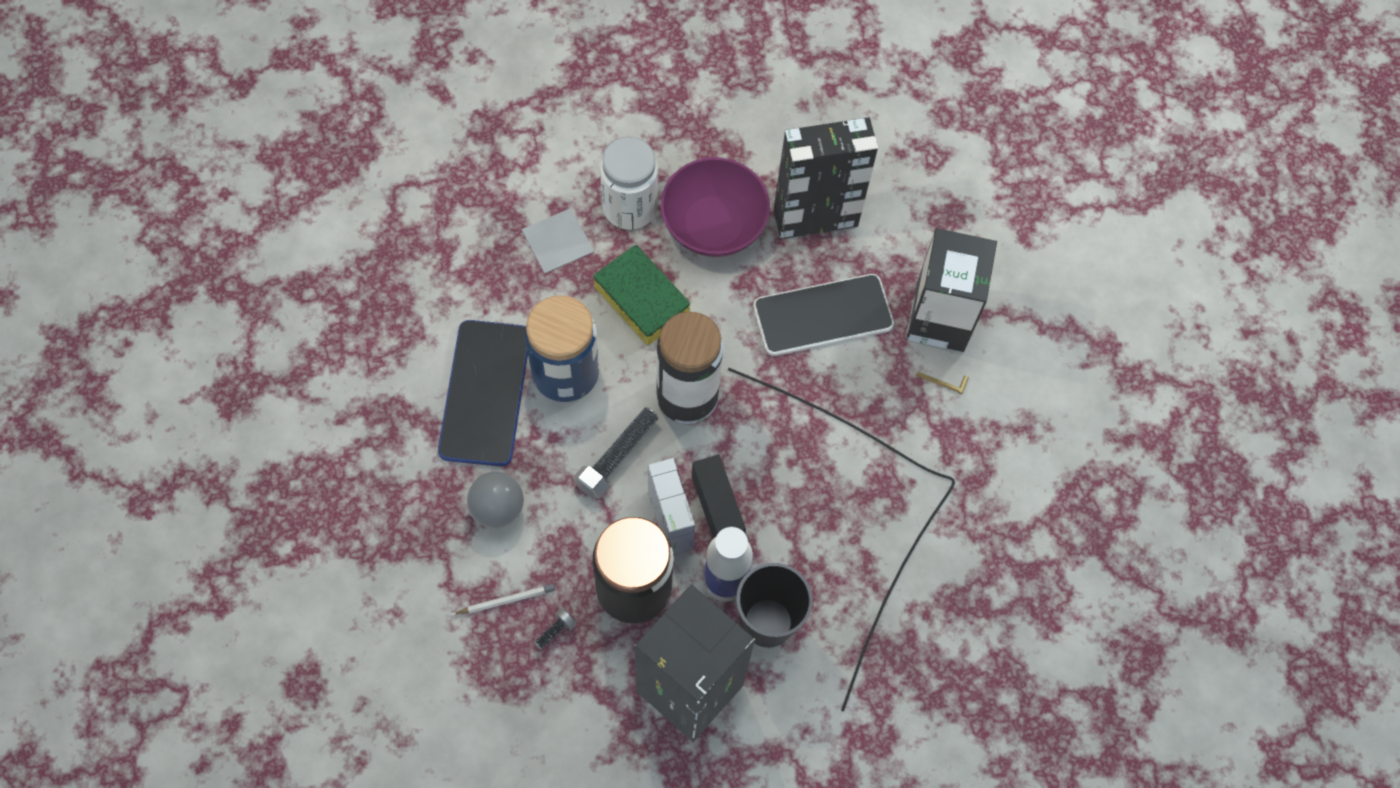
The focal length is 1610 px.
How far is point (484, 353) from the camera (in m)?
1.691
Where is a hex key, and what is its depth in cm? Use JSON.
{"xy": [945, 384], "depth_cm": 169.7}
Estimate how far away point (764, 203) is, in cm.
174.0
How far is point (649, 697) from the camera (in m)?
1.538
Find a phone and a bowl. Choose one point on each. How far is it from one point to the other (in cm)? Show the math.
Phone: pixel (823, 314), depth ~ 172.0 cm
Bowl: pixel (715, 206), depth ~ 177.0 cm
Offset in the image plane ~ 16.7 cm
Depth offset = 177.0 - 172.0 = 5.0 cm
Total distance = sqrt(offset in the image plane**2 + depth offset**2) = sqrt(16.7**2 + 5.0**2) = 17.4 cm
